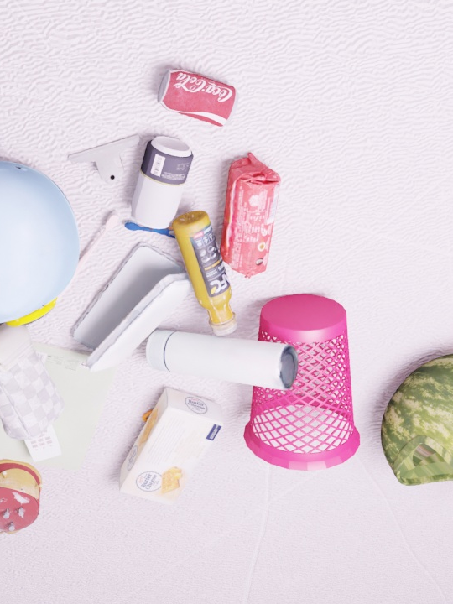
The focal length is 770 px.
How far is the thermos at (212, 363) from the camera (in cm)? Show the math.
Edges: (145, 350), (297, 369)
Physical span across the view ≈ 22.8 cm
Span in pixels = √((297 − 145)² + (369 − 350)²) = 153 px
Depth = focal length × physical span ÷ span in pixels = 770 × 22.8 ÷ 153 = 114.7 cm
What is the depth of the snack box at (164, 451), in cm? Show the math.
Edges: (195, 394), (147, 499)
Physical span across the view ≈ 19.6 cm
Span in pixels = √((195 − 147)² + (499 − 394)²) = 115 px
Depth = focal length × physical span ÷ span in pixels = 770 × 19.6 ÷ 115 = 131.2 cm
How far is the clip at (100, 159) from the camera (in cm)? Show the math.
Edges: (67, 159), (139, 137)
Physical span across the view ≈ 10.3 cm
Span in pixels = √((139 − 67)² + (159 − 137)²) = 75 px
Depth = focal length × physical span ÷ span in pixels = 770 × 10.3 ÷ 75 = 105.7 cm
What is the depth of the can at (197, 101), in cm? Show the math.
Edges: (160, 84), (233, 108)
Physical span across the view ≈ 9.9 cm
Span in pixels = √((233 − 160)² + (108 − 84)²) = 77 px
Depth = focal length × physical span ÷ span in pixels = 770 × 9.9 ÷ 77 = 99.0 cm
